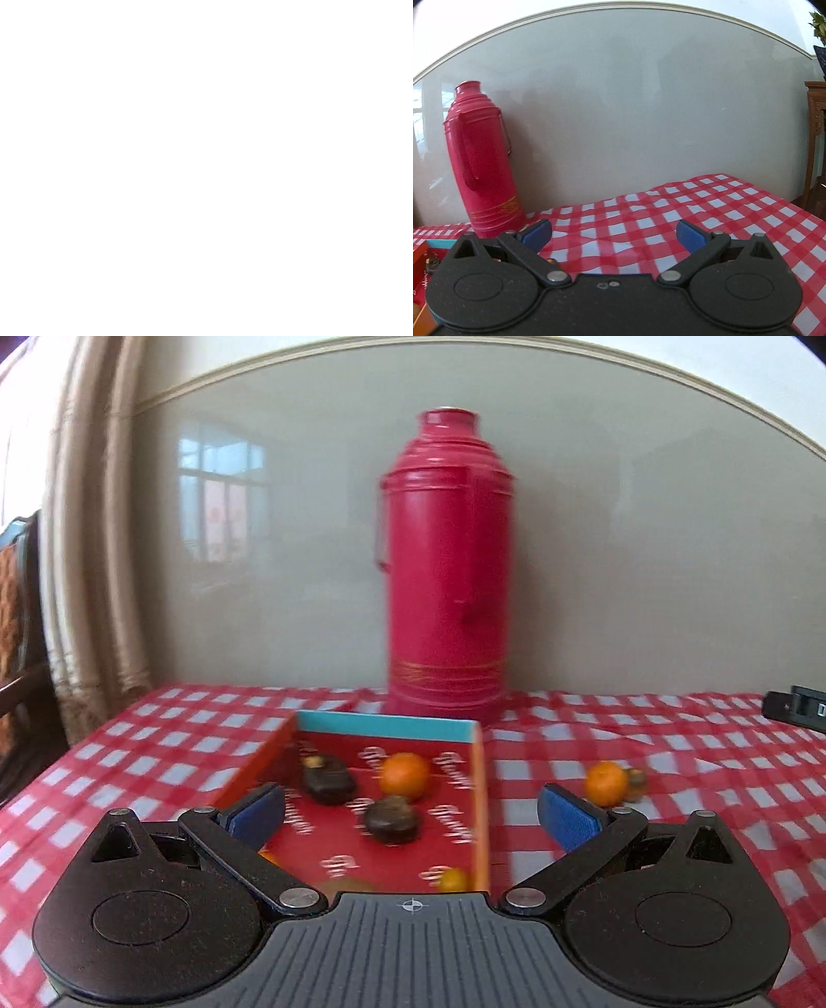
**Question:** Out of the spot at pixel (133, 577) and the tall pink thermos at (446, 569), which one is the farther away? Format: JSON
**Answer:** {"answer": "spot at pixel (133, 577)"}

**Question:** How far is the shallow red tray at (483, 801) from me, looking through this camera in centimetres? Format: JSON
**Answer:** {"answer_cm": 22.2}

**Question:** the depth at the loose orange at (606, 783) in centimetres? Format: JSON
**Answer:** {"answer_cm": 27.9}

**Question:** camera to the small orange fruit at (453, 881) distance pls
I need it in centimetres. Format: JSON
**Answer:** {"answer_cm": 20.8}

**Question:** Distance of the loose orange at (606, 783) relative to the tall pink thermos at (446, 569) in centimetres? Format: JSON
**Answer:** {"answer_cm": 24.1}

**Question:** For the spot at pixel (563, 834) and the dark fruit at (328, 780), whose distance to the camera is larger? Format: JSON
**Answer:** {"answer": "dark fruit at (328, 780)"}

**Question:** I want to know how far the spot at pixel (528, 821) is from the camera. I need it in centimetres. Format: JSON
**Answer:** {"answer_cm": 28.4}

